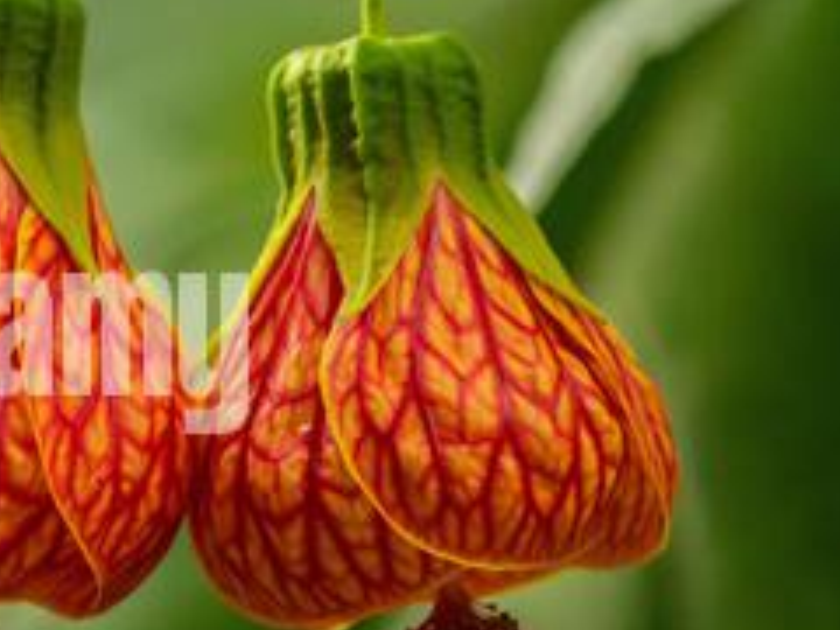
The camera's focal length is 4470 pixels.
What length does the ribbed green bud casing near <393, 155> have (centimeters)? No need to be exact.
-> 2 cm.
